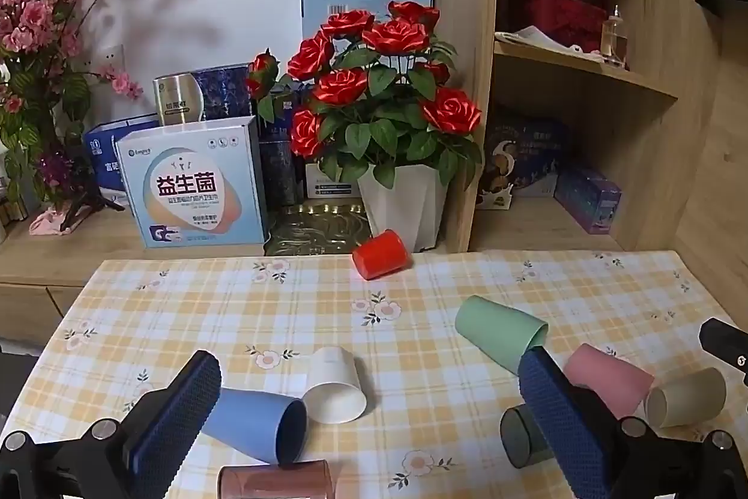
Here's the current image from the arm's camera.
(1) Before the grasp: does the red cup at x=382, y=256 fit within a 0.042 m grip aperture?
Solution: No
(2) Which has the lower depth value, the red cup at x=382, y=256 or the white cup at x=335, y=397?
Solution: The white cup
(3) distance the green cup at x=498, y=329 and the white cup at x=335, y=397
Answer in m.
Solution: 0.198 m
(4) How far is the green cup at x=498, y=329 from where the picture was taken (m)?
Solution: 0.400 m
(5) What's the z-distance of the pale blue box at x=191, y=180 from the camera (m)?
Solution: 0.609 m
